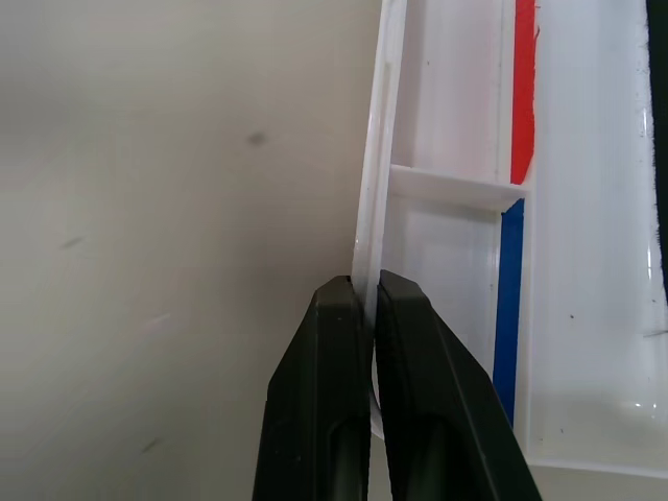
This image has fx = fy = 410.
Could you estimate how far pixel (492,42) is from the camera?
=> 0.126 m
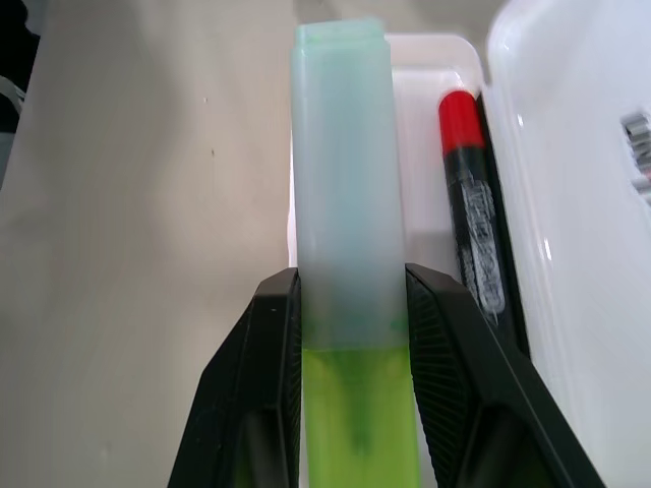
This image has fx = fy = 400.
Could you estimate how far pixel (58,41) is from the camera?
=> 0.215 m
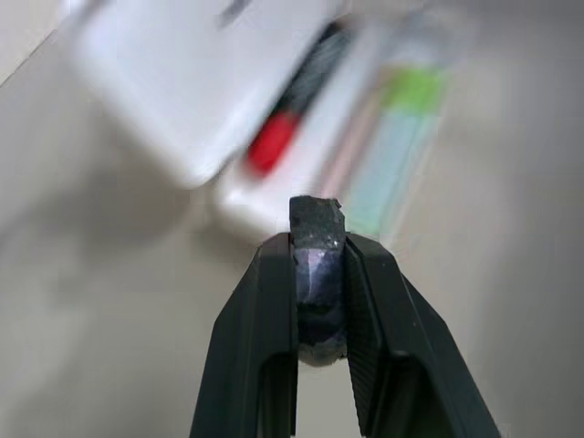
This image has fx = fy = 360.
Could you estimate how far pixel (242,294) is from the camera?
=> 0.070 m
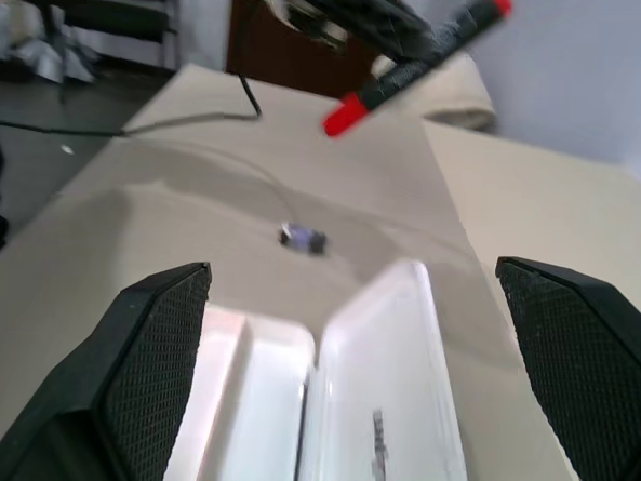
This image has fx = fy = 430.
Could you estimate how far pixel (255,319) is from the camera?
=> 0.271 m
